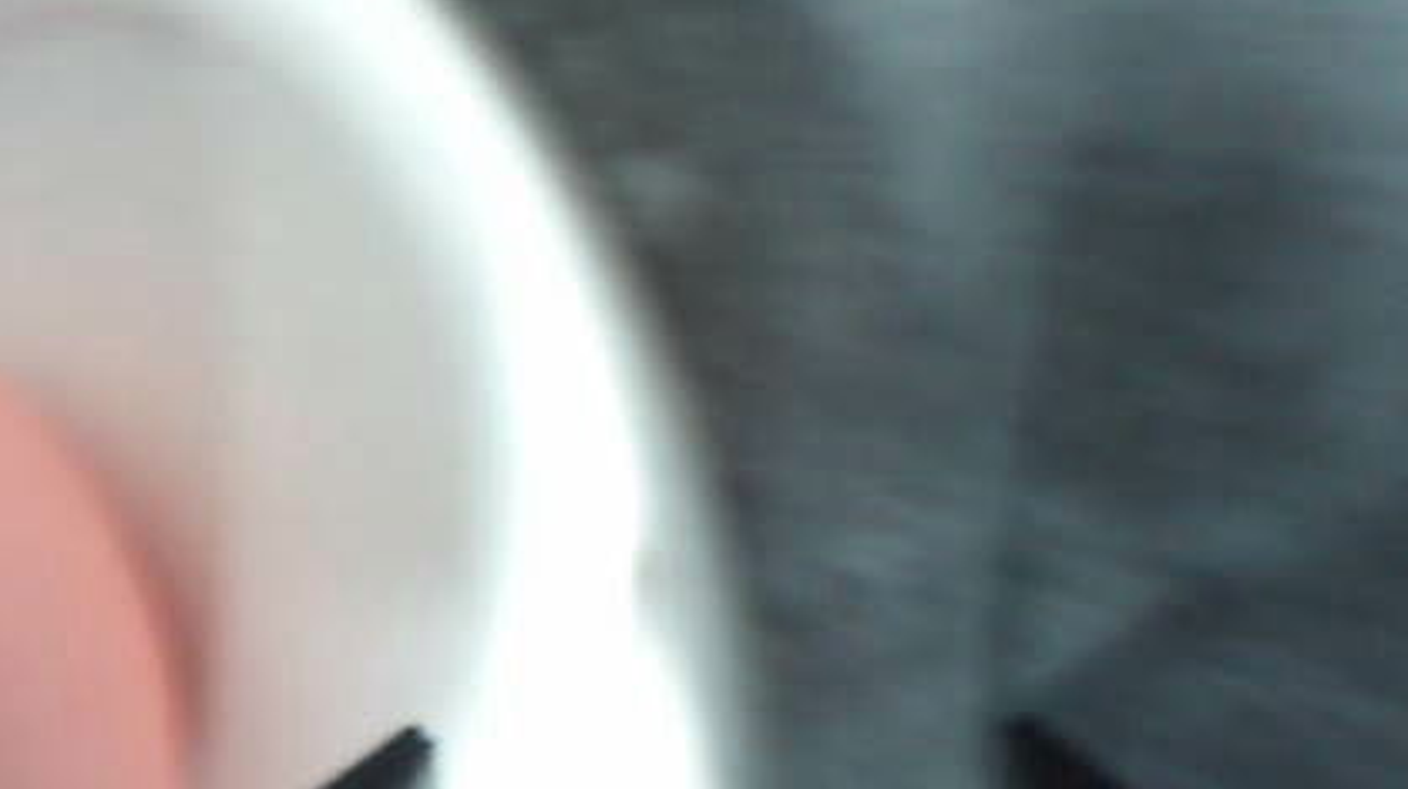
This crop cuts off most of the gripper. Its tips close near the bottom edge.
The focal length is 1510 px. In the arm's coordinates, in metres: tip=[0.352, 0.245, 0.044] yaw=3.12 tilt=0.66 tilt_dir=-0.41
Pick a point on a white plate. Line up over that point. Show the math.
White plate: pixel (8, 38)
Spot straight below the gripper: (778, 748)
Error right in the picture ≈ -0.092 m
Error up in the picture ≈ 0.062 m
Picture right, in the arm's axes = (cos(yaw), sin(yaw)) = (cos(3.12), sin(3.12)) = (-1.000, 0.022)
Picture up, in the arm's axes = (-sin(yaw), cos(yaw)) = (-0.022, -1.000)
Move = error right × picture right + error up × picture up = -0.092 × (-1.000, 0.022) + 0.062 × (-0.022, -1.000) = (0.091, -0.064) m
New position = tip + move = (0.352, 0.245) + (0.091, -0.064) = (0.443, 0.181) m
Length of the move = √(0.091² + (-0.064)²) = 0.111 m
Lined up already (within 0.02 m)? 0.111 ≥ 0.02, so no
